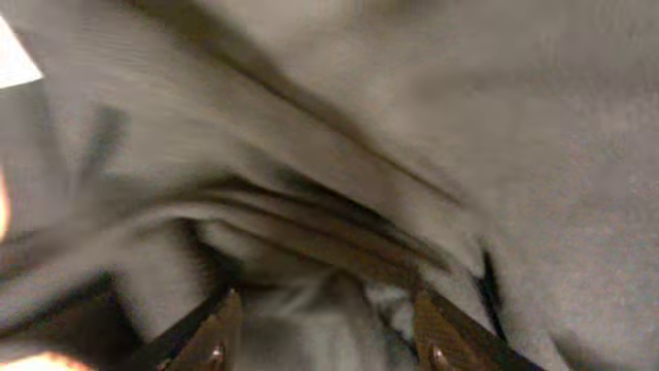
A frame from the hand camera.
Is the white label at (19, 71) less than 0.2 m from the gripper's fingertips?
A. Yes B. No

A

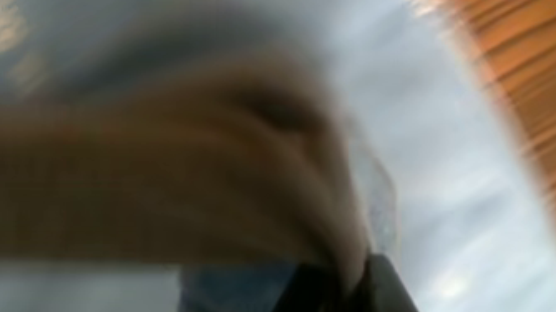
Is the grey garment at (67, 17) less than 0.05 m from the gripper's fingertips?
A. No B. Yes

A

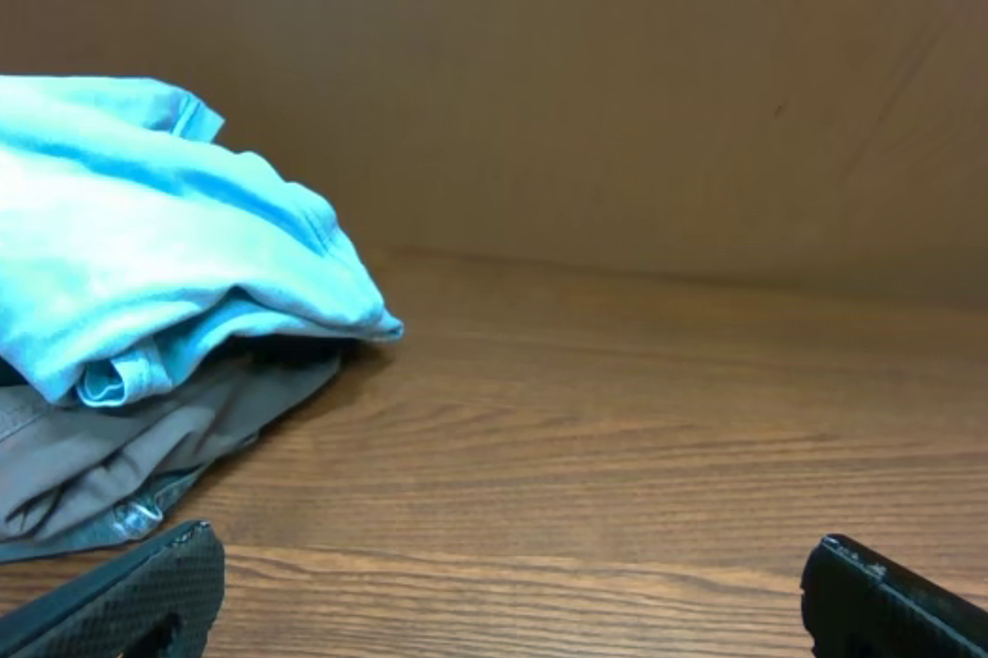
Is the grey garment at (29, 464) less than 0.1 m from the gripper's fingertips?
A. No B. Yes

A

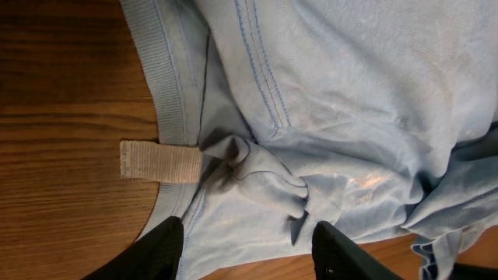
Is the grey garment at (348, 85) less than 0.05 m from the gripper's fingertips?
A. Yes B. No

B

